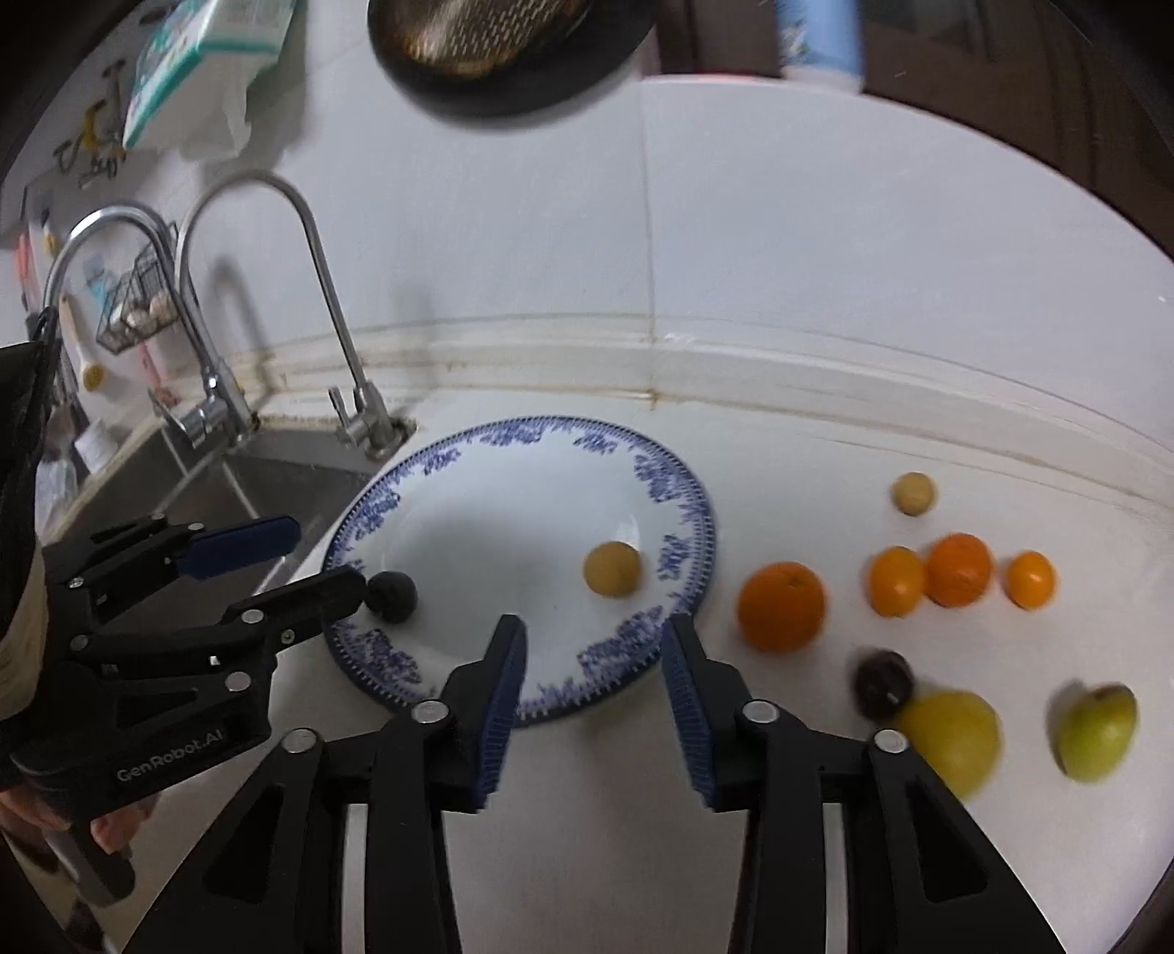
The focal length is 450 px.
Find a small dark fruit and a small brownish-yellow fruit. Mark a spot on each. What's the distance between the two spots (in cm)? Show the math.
Small dark fruit: at (882, 687), depth ≈ 14.0 cm
Small brownish-yellow fruit: at (613, 571), depth ≈ 20.1 cm
Difference in the image plane ≈ 11.2 cm
Depth difference = 20.1 - 14.0 = 6.1 cm
Distance = sqrt(difference in the image plane^2 + depth difference^2) = sqrt(11.2^2 + 6.1^2) = 12.8 cm
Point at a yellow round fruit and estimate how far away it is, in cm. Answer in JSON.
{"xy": [952, 730], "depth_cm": 10.1}
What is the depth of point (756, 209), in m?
0.237
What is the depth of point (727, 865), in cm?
11.7
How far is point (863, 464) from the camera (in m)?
0.268
